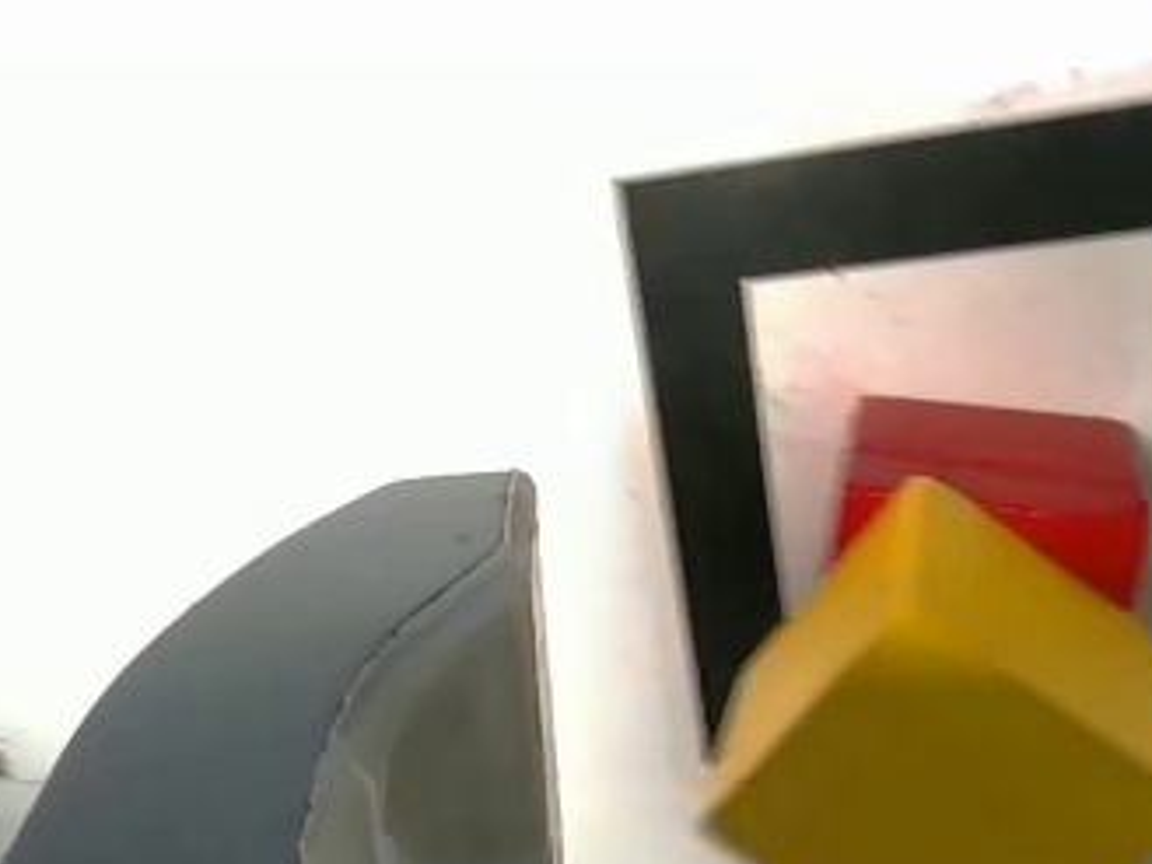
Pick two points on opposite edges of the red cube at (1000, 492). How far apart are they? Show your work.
Actual size ≈ 3.9 cm
Edges: (846, 467), (1147, 516)
Apparent size = sqrt((1147 - 846)^2 + (516 - 467)^2) = 305 px
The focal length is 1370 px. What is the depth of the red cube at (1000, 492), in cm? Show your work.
Depth = focal length * actual size / apparent size = 1370 * 3.9 / 305 = 17.5 cm
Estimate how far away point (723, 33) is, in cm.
20.0
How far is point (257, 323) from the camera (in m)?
0.241
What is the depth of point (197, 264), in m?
0.239
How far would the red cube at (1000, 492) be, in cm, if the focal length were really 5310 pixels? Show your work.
Depth = focal length * actual size / apparent size = 5310 * 3.9 / 305 = 67.9 cm
